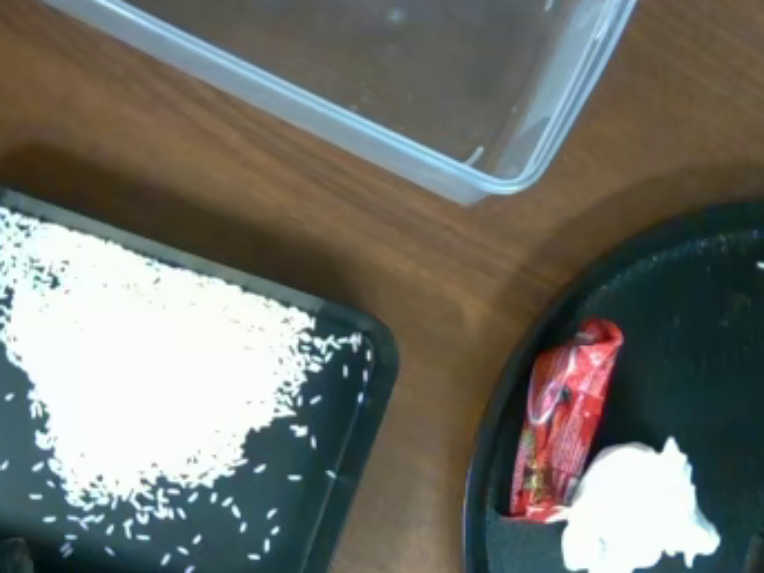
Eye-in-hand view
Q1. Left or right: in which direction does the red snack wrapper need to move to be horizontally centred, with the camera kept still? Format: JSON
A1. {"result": "left"}

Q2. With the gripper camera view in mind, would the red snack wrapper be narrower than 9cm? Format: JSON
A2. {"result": true}

